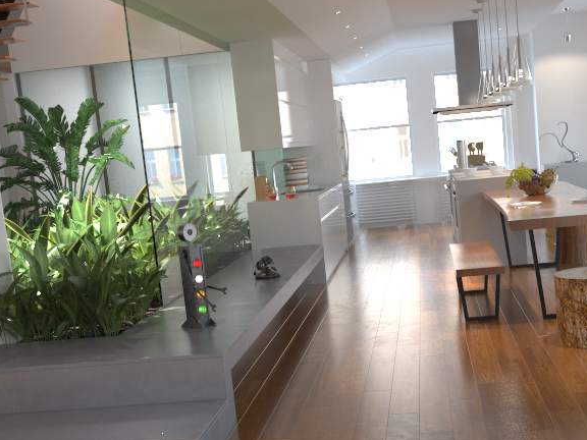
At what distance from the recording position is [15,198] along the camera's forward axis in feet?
30.6

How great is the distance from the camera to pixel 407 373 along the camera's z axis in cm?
486

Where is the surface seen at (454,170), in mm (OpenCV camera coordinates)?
(1918, -589, 10776)

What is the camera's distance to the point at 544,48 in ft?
40.5

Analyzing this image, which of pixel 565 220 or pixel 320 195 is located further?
pixel 320 195

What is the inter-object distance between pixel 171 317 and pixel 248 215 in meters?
3.31

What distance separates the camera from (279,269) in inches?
271

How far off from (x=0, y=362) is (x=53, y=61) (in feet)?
17.5

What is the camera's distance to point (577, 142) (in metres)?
12.4

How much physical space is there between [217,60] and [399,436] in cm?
477

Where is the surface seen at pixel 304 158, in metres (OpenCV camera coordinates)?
(0.12, -0.68, 10.16)

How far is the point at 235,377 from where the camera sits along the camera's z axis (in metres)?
5.17

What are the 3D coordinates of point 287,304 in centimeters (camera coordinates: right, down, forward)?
(-5, 70, 749)

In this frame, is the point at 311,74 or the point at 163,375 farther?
the point at 311,74

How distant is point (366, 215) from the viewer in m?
13.3

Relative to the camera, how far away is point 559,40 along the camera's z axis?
1231 centimetres

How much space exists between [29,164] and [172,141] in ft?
7.60

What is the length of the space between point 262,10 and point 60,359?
3.27 metres

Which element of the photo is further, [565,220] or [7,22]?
[7,22]

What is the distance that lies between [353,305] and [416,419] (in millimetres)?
3100

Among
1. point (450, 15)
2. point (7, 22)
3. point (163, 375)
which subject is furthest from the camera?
point (450, 15)

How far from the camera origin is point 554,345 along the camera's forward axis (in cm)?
512

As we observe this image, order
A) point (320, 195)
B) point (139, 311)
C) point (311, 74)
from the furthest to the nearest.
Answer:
point (311, 74) > point (320, 195) > point (139, 311)
